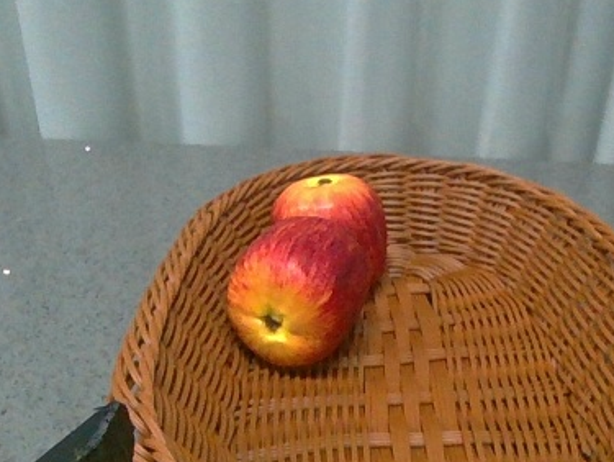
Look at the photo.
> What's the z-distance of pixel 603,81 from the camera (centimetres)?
About 64.0 centimetres.
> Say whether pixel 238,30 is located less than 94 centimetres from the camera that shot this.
Yes.
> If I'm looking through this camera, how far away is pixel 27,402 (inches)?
About 12.8 inches.
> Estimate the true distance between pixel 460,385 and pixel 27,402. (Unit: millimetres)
About 216 millimetres.
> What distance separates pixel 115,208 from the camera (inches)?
About 21.1 inches.
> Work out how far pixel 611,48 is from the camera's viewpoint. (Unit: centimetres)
About 62.5 centimetres.
